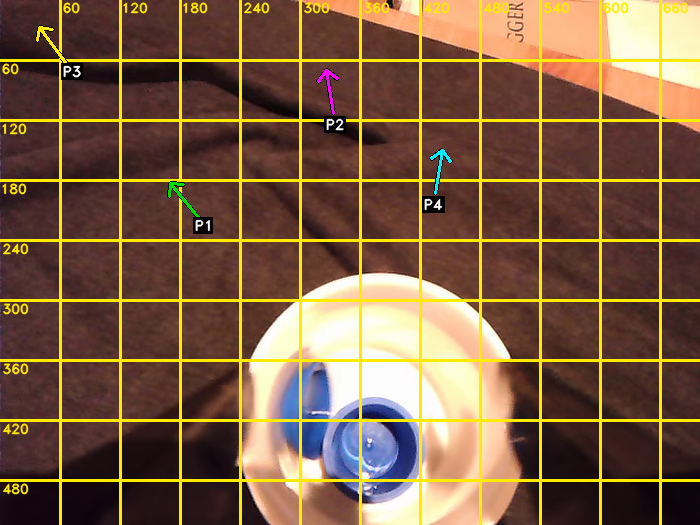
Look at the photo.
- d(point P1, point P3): 12.5 centimetres.
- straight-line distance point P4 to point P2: 7.8 centimetres.
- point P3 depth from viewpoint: 27.4 centimetres.
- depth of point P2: 27.2 centimetres.
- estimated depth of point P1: 24.8 centimetres.
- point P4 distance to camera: 25.6 centimetres.
